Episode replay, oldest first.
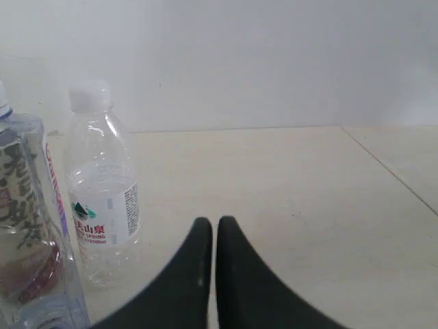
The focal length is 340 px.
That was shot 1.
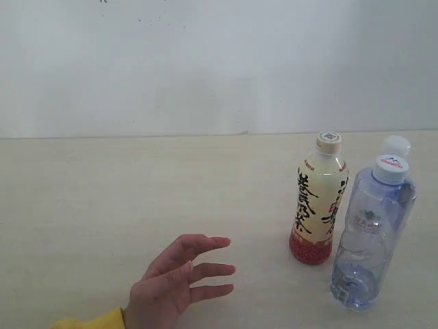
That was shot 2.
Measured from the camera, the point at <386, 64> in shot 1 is 26.6 inches away.
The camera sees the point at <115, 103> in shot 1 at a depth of 26.3 inches.
